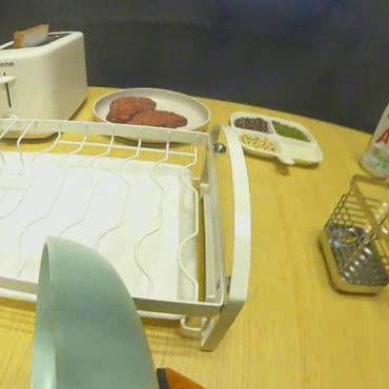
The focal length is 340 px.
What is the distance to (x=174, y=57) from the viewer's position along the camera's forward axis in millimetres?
763

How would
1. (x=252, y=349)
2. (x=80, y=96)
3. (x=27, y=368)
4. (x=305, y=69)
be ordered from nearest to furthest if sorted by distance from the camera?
1. (x=27, y=368)
2. (x=252, y=349)
3. (x=80, y=96)
4. (x=305, y=69)

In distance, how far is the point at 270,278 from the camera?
1.048 feet

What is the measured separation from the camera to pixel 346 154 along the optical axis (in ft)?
2.046

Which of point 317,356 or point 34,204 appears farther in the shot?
point 34,204

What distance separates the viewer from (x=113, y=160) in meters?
0.469

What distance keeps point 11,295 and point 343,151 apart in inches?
24.34

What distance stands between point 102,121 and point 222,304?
1.447ft

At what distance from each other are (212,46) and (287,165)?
1.361ft

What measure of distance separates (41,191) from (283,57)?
0.667 metres

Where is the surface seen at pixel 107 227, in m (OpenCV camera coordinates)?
(-0.090, 0.039, 0.348)

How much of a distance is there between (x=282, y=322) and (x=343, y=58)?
0.768 meters

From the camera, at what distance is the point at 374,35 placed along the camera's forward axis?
2.289 feet

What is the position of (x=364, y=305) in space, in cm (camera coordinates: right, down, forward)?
(17.8, 12.0, 30.4)

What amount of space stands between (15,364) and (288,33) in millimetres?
869

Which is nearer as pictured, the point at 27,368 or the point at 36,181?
the point at 27,368

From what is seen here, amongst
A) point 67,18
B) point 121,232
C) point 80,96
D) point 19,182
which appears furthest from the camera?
point 67,18

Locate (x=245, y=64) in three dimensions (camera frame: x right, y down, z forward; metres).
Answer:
(0.132, -0.359, 0.773)

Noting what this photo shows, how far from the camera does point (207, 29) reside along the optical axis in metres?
0.722

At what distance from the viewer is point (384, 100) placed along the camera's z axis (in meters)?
0.800

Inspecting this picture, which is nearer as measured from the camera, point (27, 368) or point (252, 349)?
point (27, 368)

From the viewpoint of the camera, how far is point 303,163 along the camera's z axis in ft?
1.775

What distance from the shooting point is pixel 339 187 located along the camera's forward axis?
50.6cm
